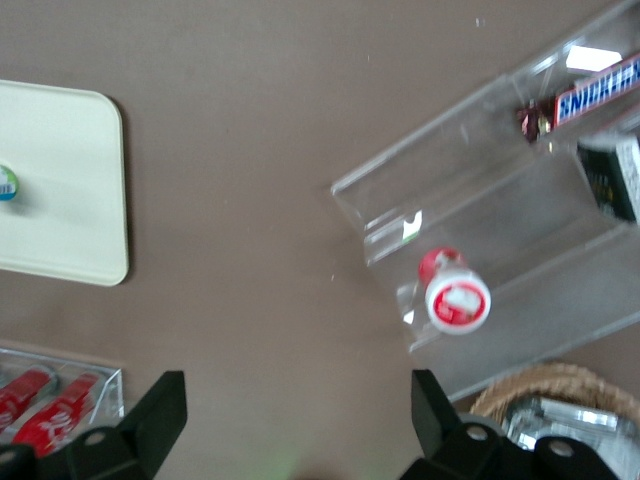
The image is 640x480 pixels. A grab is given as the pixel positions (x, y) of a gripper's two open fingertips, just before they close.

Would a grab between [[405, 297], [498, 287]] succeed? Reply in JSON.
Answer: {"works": true}

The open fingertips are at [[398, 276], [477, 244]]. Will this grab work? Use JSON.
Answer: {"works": false, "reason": "slips"}

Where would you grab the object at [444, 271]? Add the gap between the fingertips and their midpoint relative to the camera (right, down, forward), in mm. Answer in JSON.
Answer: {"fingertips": [[414, 307], [491, 275]], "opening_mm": 77, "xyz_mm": [121, 49, 365]}

